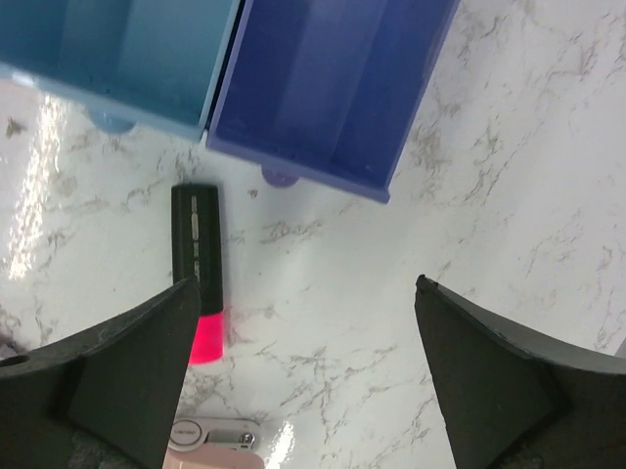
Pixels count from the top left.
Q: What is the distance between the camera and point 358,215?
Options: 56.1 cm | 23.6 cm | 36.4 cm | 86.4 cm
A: 23.6 cm
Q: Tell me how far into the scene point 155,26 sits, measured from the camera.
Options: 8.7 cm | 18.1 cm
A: 18.1 cm
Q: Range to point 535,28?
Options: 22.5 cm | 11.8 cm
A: 22.5 cm
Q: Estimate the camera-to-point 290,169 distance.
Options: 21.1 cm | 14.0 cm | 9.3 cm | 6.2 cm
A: 14.0 cm
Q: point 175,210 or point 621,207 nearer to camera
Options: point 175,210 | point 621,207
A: point 175,210
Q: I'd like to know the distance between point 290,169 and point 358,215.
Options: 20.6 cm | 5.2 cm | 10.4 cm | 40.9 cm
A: 10.4 cm
